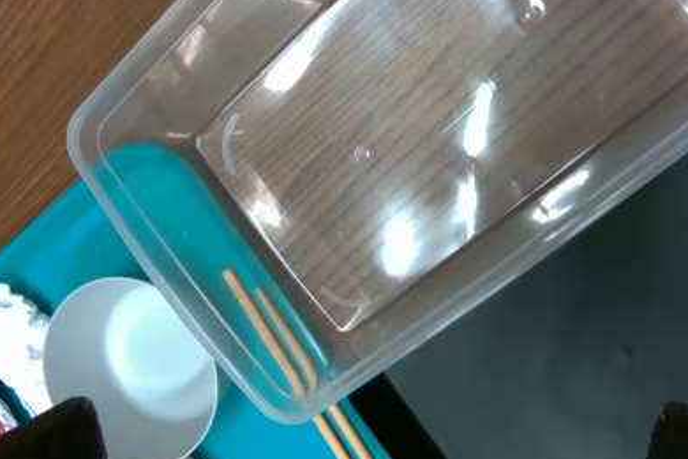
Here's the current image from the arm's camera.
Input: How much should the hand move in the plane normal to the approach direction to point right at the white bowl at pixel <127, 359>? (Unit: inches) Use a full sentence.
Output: To line the gripper up with the white bowl at pixel <127, 359> in its own frame, it should move 6.5 in to the left and 6.7 in down.
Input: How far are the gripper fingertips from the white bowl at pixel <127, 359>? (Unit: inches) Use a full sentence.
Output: Distance from the claw tips to the white bowl at pixel <127, 359> is estimated at 13.1 in.
